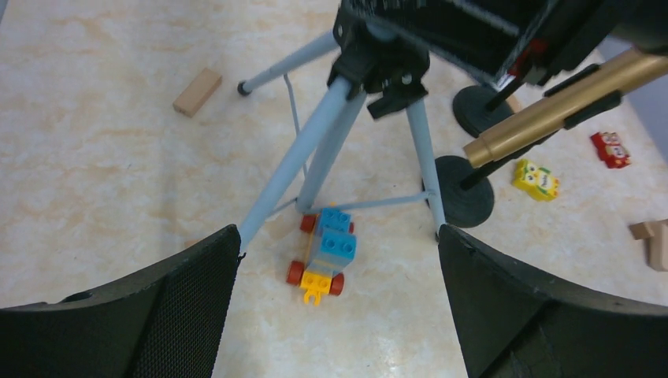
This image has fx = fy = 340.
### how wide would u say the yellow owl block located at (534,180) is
2.9 inches

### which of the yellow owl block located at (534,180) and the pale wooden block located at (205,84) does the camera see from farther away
the yellow owl block

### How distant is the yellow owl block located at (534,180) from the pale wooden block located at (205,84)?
19.9 inches

